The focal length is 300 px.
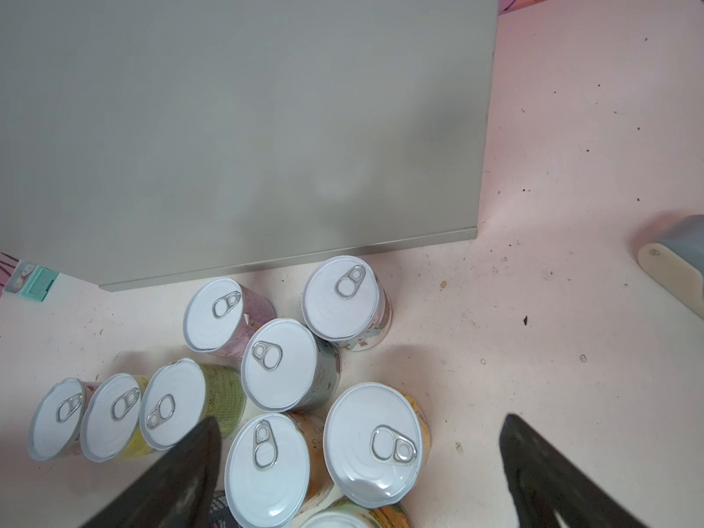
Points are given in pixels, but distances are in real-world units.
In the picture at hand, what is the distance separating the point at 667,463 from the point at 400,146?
11.04 inches

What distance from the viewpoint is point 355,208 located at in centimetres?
26.6

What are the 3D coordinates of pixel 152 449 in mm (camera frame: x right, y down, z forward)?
(-213, 186, 319)

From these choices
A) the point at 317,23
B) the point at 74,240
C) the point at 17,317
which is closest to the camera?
the point at 317,23

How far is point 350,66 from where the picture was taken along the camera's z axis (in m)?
0.155

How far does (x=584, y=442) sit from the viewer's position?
224 millimetres

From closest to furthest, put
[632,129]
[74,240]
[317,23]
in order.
[317,23]
[632,129]
[74,240]

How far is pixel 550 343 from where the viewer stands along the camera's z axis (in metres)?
0.254

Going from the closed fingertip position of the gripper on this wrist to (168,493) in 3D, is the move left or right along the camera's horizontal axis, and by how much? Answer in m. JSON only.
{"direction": "left", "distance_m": 0.042}

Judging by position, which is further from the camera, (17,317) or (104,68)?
(17,317)

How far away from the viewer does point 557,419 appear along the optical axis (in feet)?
0.766

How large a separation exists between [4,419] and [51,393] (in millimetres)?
201

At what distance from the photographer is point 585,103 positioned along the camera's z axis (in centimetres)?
32.8

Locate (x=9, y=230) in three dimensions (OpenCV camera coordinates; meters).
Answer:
(-0.352, -0.033, 0.307)

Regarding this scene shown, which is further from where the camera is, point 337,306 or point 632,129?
point 632,129

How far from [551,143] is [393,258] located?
0.212 m

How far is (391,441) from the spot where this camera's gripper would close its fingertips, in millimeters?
137

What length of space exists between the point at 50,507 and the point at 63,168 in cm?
38.9

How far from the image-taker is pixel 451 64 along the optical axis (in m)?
0.154

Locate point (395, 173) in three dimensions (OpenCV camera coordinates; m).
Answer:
(0.033, -0.065, 0.226)

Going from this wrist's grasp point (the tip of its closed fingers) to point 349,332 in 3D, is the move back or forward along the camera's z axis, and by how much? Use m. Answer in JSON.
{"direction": "forward", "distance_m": 0.156}

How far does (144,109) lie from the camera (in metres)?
0.179

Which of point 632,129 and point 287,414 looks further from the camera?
point 632,129

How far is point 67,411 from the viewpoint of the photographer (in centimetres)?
32.2

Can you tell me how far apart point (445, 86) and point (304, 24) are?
8.0 cm

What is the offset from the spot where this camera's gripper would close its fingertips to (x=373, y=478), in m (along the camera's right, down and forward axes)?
(0.015, 0.090, 0.112)

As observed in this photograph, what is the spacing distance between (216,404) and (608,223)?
1.327ft
